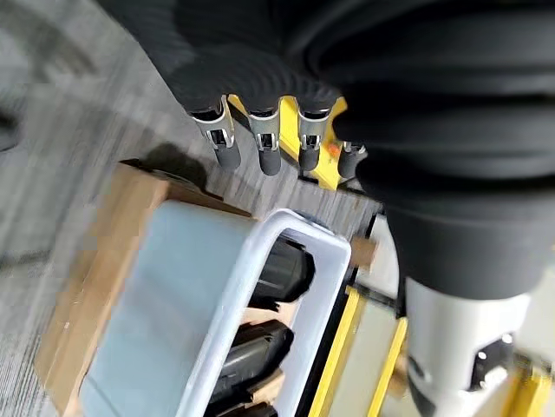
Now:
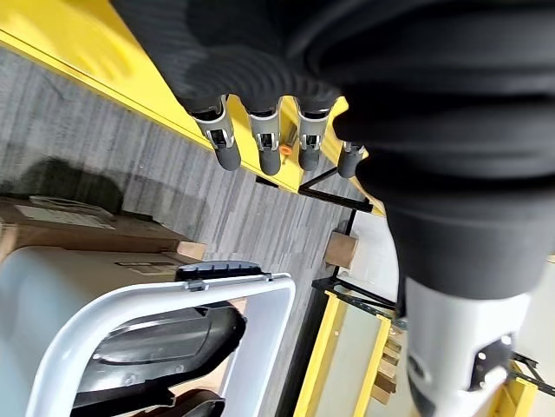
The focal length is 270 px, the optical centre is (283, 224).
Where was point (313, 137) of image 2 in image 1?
on the gripper
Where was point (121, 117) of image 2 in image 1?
hidden
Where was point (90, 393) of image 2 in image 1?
hidden
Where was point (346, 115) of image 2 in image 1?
on the gripper
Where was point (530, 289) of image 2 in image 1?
on the gripper
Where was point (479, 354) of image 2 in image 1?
on the gripper
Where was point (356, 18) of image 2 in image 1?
on the gripper
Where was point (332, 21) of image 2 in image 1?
on the gripper
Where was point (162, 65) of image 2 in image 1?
on the gripper
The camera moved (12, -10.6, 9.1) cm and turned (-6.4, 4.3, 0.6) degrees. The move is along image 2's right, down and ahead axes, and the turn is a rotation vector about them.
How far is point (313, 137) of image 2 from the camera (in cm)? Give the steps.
In image 1: it moves with the camera, so can't triangulate
Depth by eye: about 16.1 cm
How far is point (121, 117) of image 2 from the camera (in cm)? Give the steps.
In image 1: hidden, so can't triangulate
Depth by eye: about 63.2 cm
